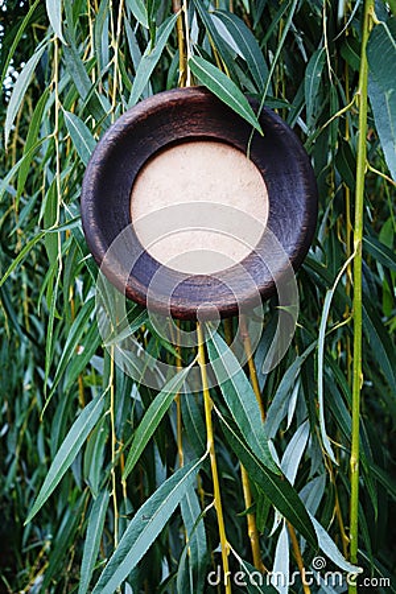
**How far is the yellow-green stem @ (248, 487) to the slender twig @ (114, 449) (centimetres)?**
~10.7 cm.

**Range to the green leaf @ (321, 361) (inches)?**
~34.6 in.

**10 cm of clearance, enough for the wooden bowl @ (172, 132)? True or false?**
False.

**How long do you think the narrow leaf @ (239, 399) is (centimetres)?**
~9.9 cm.

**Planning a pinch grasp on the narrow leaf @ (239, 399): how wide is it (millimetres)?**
~19 mm.

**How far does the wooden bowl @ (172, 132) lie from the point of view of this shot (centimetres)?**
~90.1 cm.

